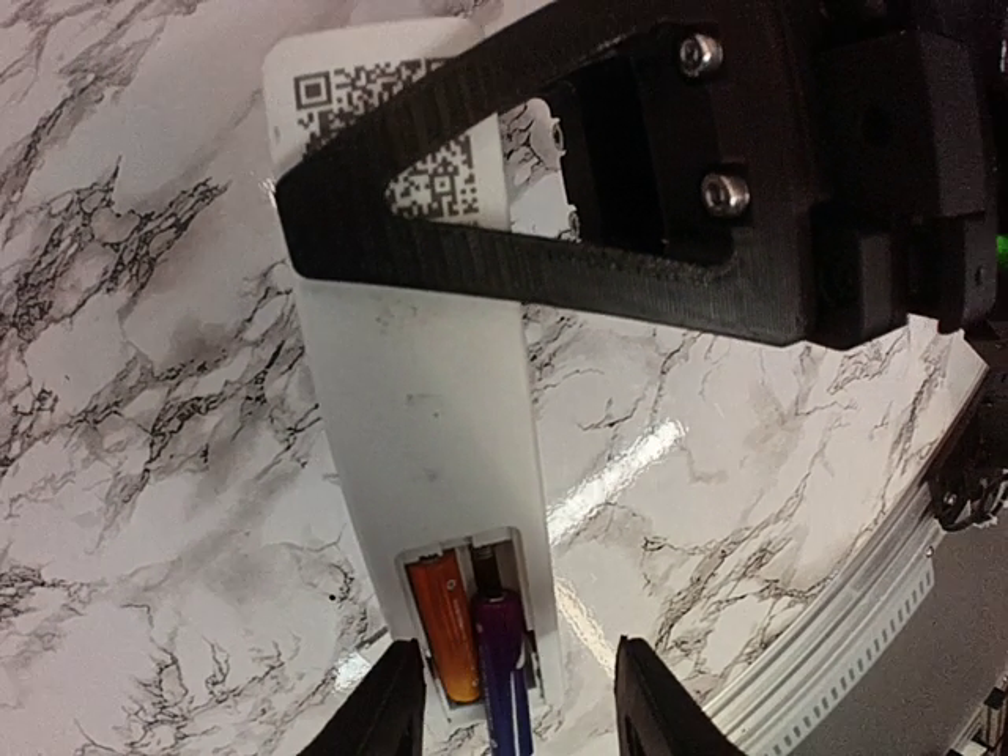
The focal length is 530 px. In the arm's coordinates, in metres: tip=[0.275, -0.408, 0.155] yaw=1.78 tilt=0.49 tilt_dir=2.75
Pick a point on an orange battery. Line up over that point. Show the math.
Orange battery: at (435, 578)
Going straight down, the gripper lands at: (504, 641)
Offset right in the image ≈ -0.015 m
Offset up in the image ≈ 0.017 m
Image right, in the arm's axes = (cos(yaw), sin(yaw)) = (cos(1.78), sin(1.78)) = (-0.208, 0.978)
Image up, in the arm's axes = (-sin(yaw), cos(yaw)) = (-0.978, -0.208)
Move = offset right × image right + offset up × image up = -0.015 × (-0.208, 0.978) + 0.017 × (-0.978, -0.208) = (-0.014, -0.018) m
Goal = tip + move = (0.275, -0.408) + (-0.014, -0.018) = (0.261, -0.426) m
Distance to move = √((-0.014)² + (-0.018)²) = 0.023 m
Lined up already (within 0.02 m)? 0.023 ≥ 0.02, so no
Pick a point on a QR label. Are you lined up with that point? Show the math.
QR label: at (435, 189)
Going straight down, the gripper lands at: (504, 641)
Offset right in the image ≈ -0.016 m
Offset up in the image ≈ 0.083 m
Image right, in the arm's axes = (cos(yaw), sin(yaw)) = (cos(1.78), sin(1.78)) = (-0.208, 0.978)
Image up, in the arm's axes = (-sin(yaw), cos(yaw)) = (-0.978, -0.208)
Move = offset right × image right + offset up × image up = -0.016 × (-0.208, 0.978) + 0.083 × (-0.978, -0.208) = (-0.078, -0.033) m
Goal = tip + move = (0.275, -0.408) + (-0.078, -0.033) = (0.197, -0.441) m
Distance to move = √((-0.078)² + (-0.033)²) = 0.085 m
Lined up (within 0.02 m)? 0.085 ≥ 0.02, so no
